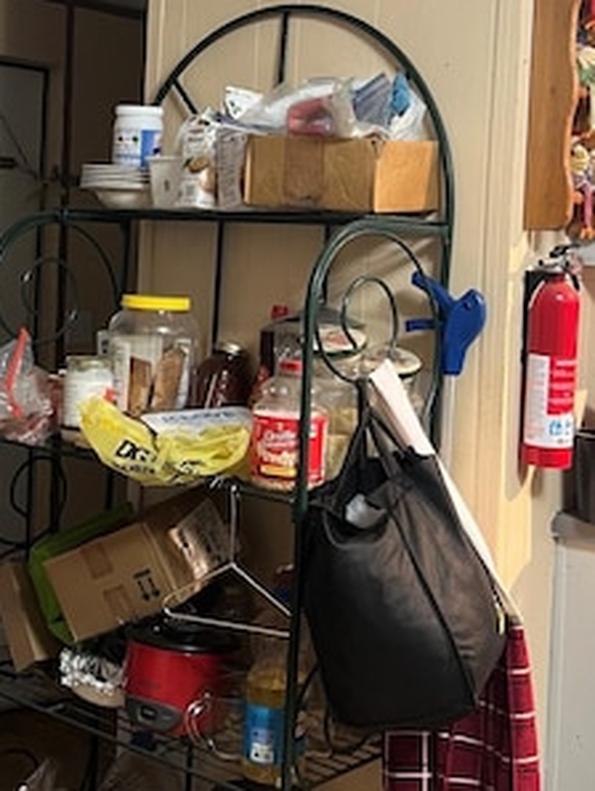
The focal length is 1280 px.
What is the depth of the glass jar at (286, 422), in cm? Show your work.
Endpoints: (290, 358), (285, 484)
True size ≈ 17.7 cm
Size in the image = √((290 − 285)² + (484 − 358)²) = 126 px
Distance from the camera = focal length × true size ÷ size in the image = 1280 × 17.7 ÷ 126 = 179.8 cm
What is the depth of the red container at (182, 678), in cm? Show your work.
Endpoints: (167, 620), (167, 735)
True size ≈ 17.8 cm
Size in the image = 735 − 620 = 115 px
Distance from the camera = focal length × true size ÷ size in the image = 1280 × 17.8 ÷ 115 = 198.1 cm
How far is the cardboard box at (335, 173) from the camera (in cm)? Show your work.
Endpoints: (239, 170), (439, 178)
True size ≈ 29.7 cm
Size in the image = √((439 − 239)² + (178 − 170)²) = 200 px
Distance from the camera = focal length × true size ÷ size in the image = 1280 × 29.7 ÷ 200 = 190.1 cm
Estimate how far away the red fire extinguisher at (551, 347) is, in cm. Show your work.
Endpoints: (555, 256), (545, 471)
True size ≈ 32.2 cm
Size in the image = √((555 − 545)² + (471 − 256)²) = 215 px
Distance from the camera = focal length × true size ÷ size in the image = 1280 × 32.2 ÷ 215 = 191.7 cm
